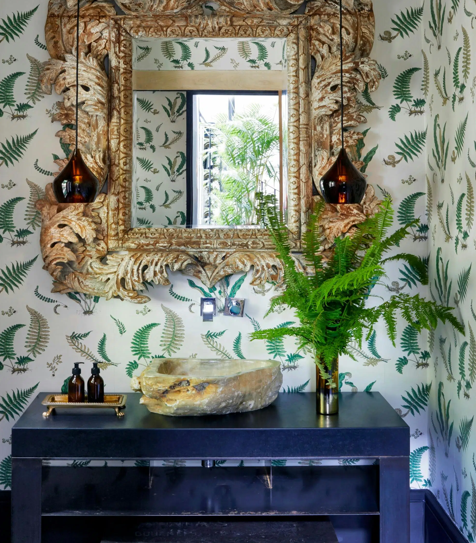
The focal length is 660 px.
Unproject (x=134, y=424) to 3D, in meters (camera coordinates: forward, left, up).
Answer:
(2.04, 0.32, -0.47)

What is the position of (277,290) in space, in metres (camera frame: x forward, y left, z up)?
(2.46, -0.15, -0.07)

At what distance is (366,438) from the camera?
2051 millimetres

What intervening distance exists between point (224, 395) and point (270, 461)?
0.52 meters

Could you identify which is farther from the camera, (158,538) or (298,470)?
(298,470)

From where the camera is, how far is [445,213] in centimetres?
233

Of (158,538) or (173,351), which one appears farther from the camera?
(173,351)

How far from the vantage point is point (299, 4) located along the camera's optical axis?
2375 mm

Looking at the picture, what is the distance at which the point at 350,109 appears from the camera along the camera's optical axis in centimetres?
240

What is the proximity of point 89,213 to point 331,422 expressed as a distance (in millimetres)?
1113

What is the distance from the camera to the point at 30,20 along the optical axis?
7.82 feet

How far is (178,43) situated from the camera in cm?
237

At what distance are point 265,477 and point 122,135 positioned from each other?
132cm

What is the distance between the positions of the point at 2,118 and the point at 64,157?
0.88ft

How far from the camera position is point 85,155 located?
7.68 feet

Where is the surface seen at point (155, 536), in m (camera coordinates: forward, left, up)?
(2.06, 0.26, -0.82)

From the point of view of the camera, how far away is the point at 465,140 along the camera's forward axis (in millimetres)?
2123

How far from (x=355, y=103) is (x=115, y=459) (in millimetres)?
1513

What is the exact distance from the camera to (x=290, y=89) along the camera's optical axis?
93.8 inches

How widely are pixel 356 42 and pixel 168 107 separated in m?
0.71
